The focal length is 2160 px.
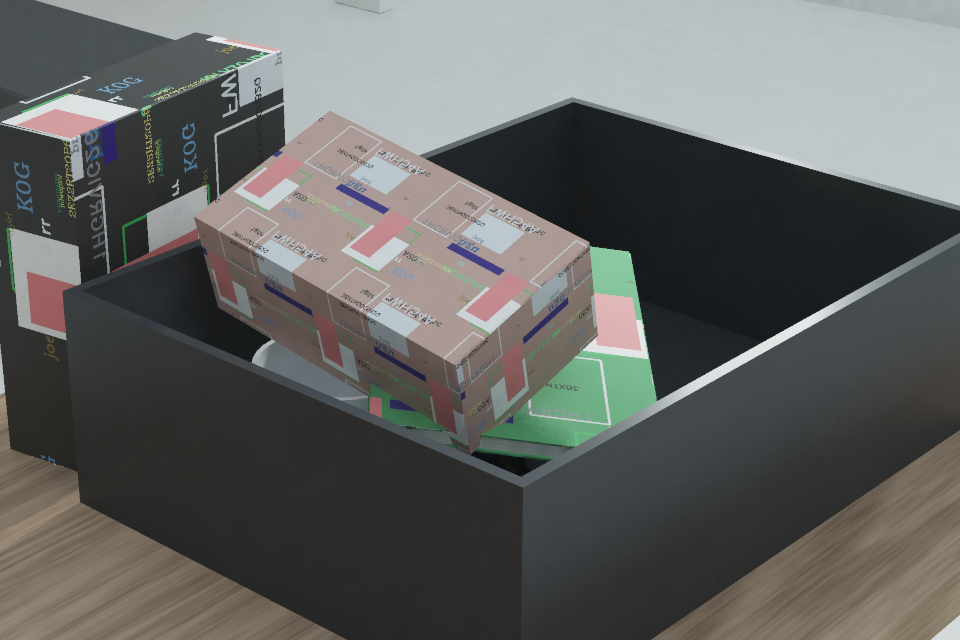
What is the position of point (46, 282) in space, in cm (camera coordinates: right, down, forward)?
(-22.3, -1.9, 111.1)

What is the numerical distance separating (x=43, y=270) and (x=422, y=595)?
11.40 inches

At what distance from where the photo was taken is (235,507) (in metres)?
1.03

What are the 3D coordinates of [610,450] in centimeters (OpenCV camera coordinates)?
(5.6, 5.6, 93.5)

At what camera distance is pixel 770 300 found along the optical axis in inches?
50.46

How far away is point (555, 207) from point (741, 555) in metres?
0.36

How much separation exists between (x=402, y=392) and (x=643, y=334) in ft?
0.53

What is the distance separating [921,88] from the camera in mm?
3712

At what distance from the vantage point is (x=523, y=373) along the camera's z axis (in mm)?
1019

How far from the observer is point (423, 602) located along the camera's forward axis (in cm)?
95.9

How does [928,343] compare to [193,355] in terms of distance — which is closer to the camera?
[193,355]

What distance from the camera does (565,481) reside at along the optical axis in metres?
0.92

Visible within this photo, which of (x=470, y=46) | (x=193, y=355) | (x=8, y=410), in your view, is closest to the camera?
(x=193, y=355)

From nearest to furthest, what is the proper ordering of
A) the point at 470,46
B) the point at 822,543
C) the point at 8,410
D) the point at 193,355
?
the point at 193,355
the point at 822,543
the point at 8,410
the point at 470,46

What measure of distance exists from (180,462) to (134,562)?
0.06 m

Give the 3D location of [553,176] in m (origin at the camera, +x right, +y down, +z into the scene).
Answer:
(0.046, -0.089, 1.343)

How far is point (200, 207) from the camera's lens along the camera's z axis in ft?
3.83

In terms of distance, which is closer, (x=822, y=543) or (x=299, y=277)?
(x=299, y=277)

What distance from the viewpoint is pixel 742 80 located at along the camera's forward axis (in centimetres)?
374.7

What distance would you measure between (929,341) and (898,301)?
5.1cm

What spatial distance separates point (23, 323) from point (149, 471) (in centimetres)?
12.1

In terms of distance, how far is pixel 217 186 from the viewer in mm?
1177

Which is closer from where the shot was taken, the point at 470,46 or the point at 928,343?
the point at 928,343
